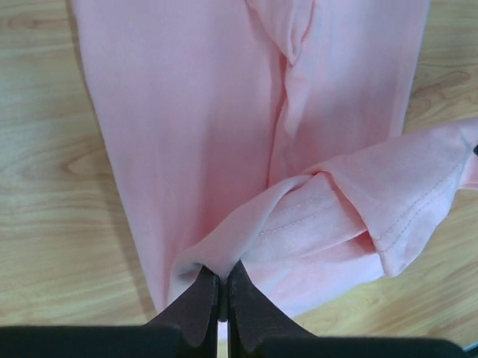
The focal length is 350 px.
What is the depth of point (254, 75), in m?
0.196
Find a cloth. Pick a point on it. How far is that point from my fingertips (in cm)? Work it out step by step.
Where the fingertips would meet: pixel (224, 262), depth ≈ 14.9 cm
Cloth: pixel (251, 115), depth ≈ 20.6 cm
Ahead = object depth - fingertip depth = 20.6 - 14.9 = 5.7 cm
Right of the fingertips ≈ 1.6 cm
Down from the fingertips ≈ -8.0 cm
Distance = √(ahead² + right² + down²) = √(5.7² + 1.6² + (-8.0)²) = 10.0 cm
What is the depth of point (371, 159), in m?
0.171
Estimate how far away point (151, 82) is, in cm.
17.8
